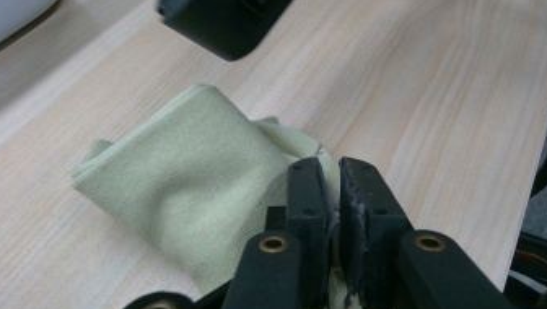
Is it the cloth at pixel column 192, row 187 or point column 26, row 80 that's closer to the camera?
The cloth at pixel column 192, row 187.
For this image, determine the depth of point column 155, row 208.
About 3.8 inches.
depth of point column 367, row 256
About 2.8 inches.
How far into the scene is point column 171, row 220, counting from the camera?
About 3.8 inches.
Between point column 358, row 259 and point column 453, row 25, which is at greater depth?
Point column 453, row 25.
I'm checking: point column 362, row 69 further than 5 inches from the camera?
Yes.
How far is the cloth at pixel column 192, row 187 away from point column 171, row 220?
About 0.4 inches.
